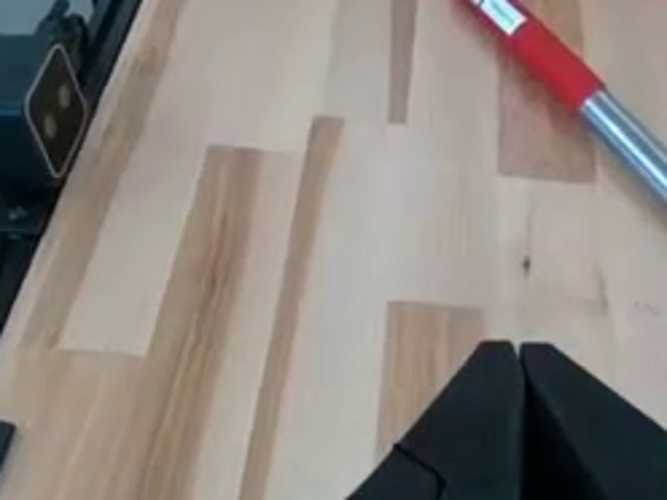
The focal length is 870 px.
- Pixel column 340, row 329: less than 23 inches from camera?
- yes
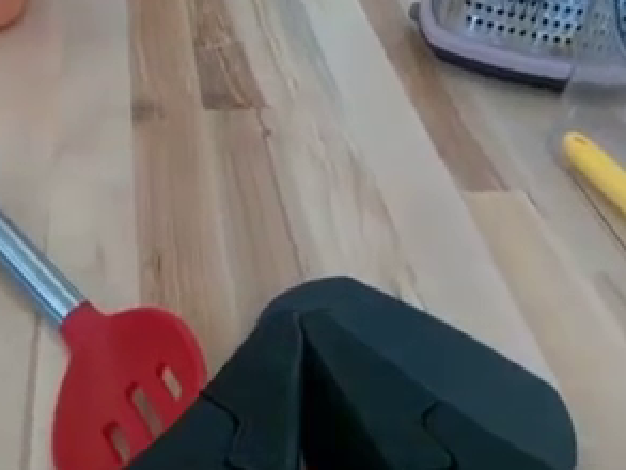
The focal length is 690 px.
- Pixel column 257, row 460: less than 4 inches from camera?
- yes
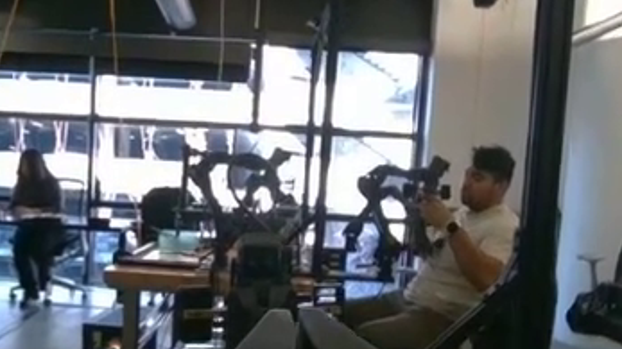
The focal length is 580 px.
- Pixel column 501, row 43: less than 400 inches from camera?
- yes
